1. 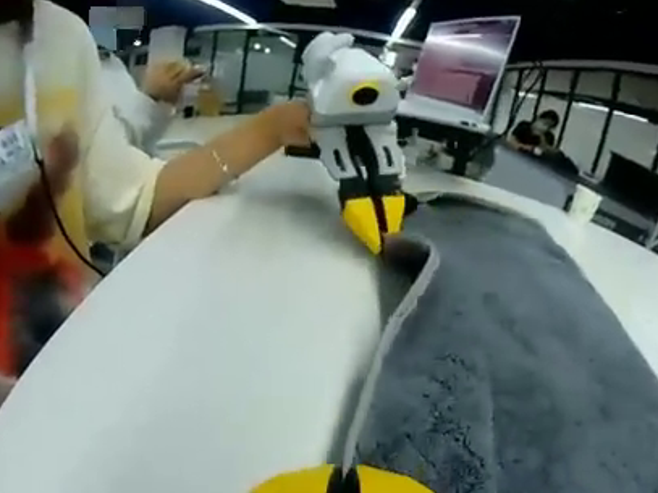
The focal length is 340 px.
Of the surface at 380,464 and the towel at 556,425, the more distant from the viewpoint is the towel at 556,425.
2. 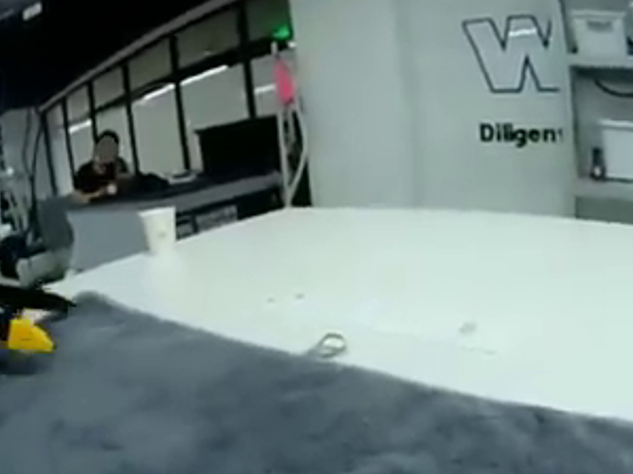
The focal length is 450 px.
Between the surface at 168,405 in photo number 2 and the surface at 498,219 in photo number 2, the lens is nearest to the surface at 168,405 in photo number 2.
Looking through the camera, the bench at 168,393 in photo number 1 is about 0.149 metres away.
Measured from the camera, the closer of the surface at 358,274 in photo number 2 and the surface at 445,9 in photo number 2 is the surface at 358,274 in photo number 2.
